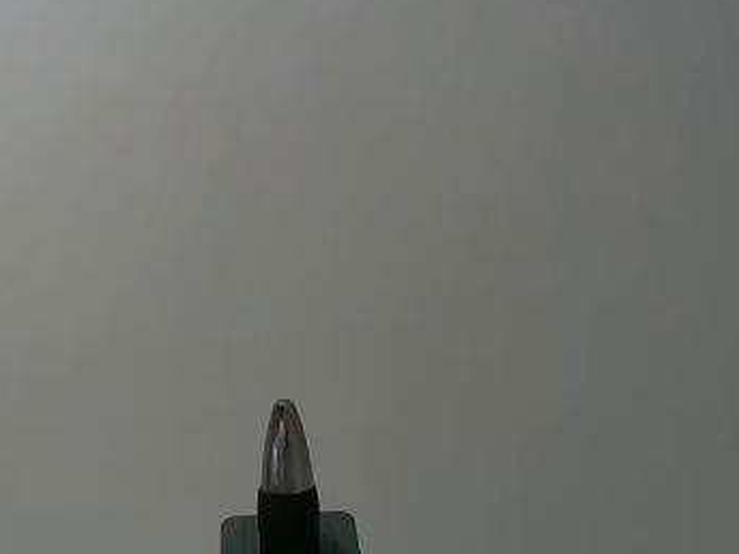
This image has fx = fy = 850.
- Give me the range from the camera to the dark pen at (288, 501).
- 0.148m
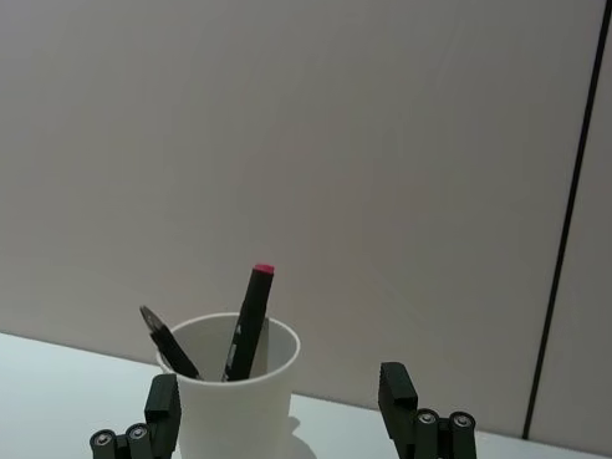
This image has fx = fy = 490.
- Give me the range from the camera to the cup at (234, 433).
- 0.267m
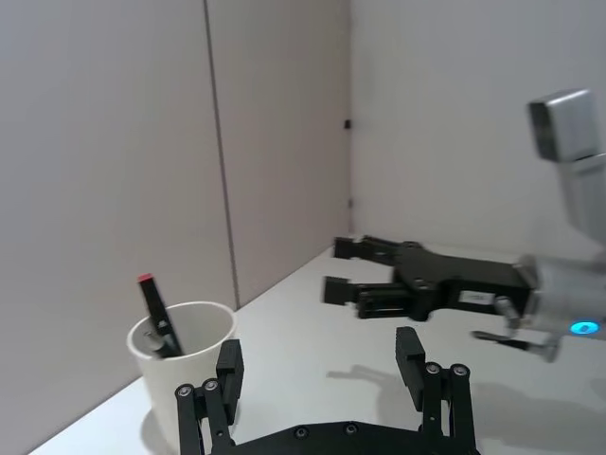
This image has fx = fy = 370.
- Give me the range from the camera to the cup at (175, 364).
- 0.285m
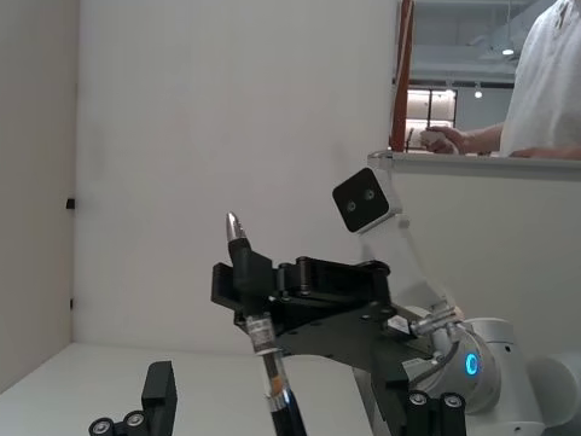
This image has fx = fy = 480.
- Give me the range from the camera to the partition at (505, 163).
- 0.679m
